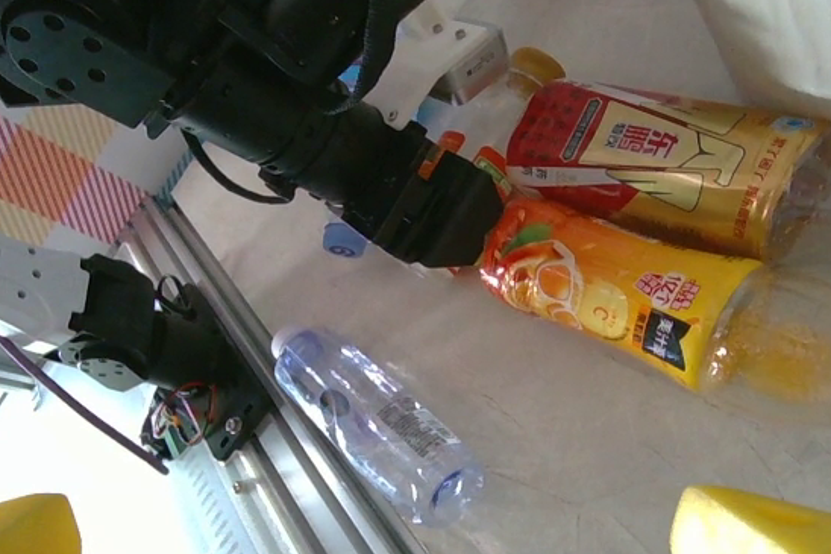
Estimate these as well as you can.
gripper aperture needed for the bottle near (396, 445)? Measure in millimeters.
approx. 53 mm
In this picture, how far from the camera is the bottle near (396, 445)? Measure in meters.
approx. 0.33 m
